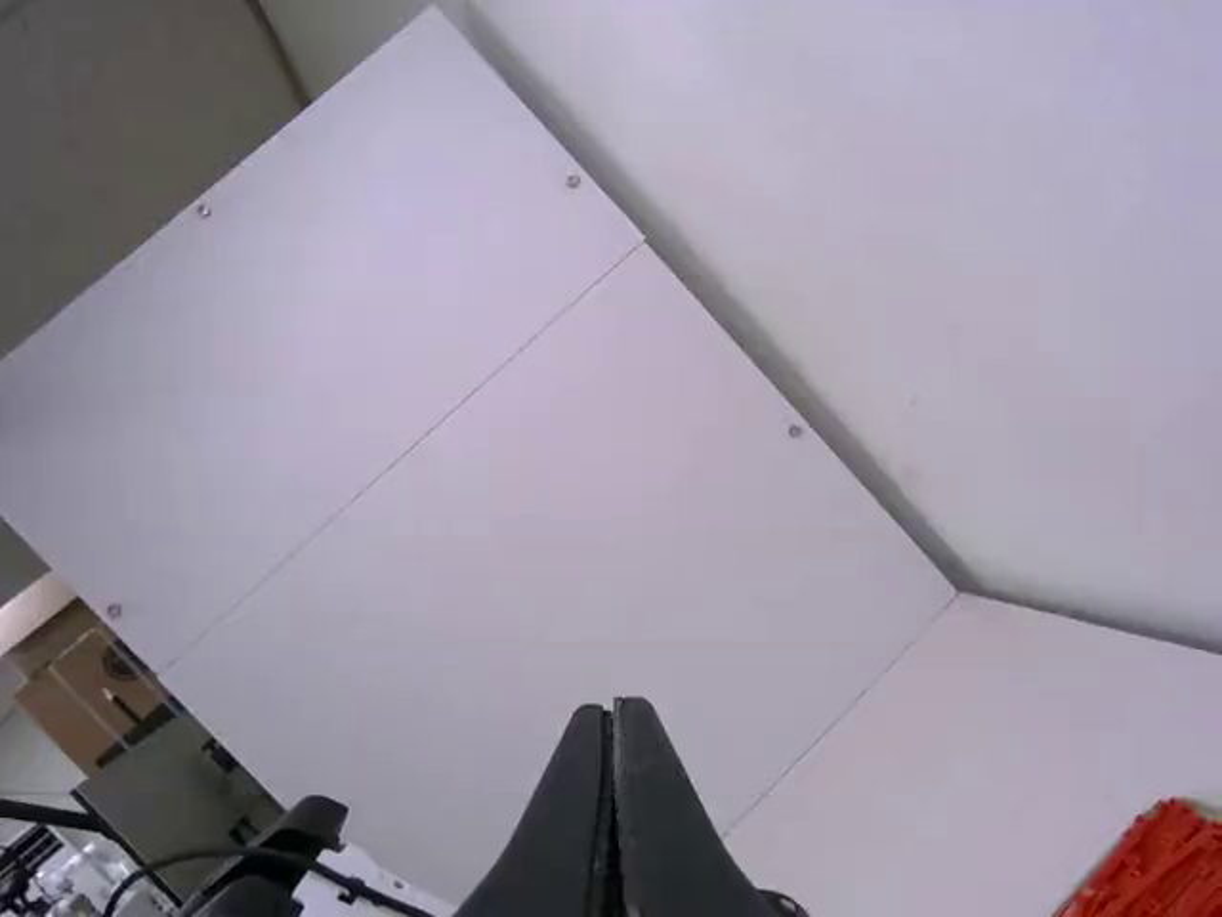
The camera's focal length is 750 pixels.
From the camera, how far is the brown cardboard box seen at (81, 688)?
About 2397 mm.
